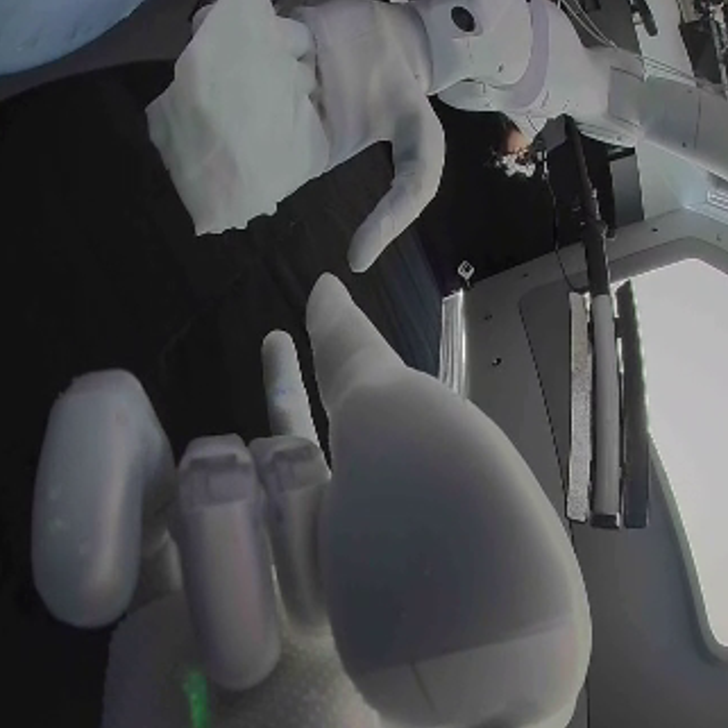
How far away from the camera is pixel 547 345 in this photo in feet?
6.975

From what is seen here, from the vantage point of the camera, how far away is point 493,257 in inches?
119.72

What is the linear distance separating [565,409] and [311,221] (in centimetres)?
171.2

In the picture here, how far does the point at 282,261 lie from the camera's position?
102.5 centimetres

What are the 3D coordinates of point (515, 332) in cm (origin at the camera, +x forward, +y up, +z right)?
(241.0, 23.7, 128.1)

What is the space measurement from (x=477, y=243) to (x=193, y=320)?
2.942 metres

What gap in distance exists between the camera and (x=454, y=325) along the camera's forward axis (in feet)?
9.085

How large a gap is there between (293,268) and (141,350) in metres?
0.612

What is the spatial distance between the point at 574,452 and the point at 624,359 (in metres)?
0.174

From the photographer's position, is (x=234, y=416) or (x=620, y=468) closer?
(x=620, y=468)

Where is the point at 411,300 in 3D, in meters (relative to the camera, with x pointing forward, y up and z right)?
(2.124, 0.360, 0.332)

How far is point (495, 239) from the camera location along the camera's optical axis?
2.933m

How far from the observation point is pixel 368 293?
5.048ft

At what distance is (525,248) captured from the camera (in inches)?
113.95

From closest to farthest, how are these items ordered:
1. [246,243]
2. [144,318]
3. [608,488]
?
1. [608,488]
2. [144,318]
3. [246,243]

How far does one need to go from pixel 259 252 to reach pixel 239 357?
0.297 metres

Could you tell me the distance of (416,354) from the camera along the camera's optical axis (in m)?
2.006

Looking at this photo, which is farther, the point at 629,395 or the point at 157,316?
the point at 157,316

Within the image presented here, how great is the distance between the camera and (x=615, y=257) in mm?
2020

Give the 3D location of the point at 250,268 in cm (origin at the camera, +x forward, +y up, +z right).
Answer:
(89.4, 24.0, -34.6)

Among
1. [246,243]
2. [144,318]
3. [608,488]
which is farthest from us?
[246,243]

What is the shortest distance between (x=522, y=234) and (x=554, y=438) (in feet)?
6.359

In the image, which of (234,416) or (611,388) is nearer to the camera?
(611,388)
